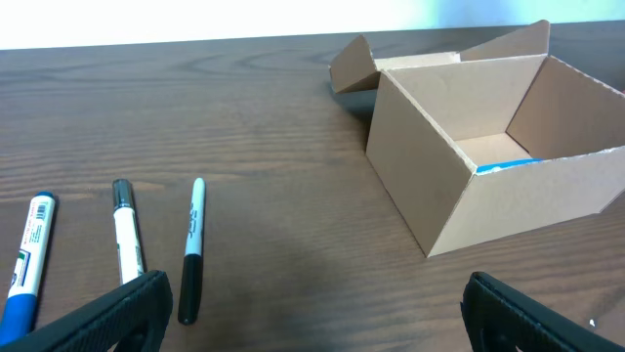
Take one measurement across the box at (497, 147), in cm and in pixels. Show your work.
Physical size ≈ 17.3 cm
Endpoints: (488, 58), (507, 234)
Size in the image = √((507 − 488)² + (234 − 58)²) = 177 px
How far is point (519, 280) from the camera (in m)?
0.250
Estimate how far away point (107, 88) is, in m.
0.426
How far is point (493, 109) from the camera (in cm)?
36.0
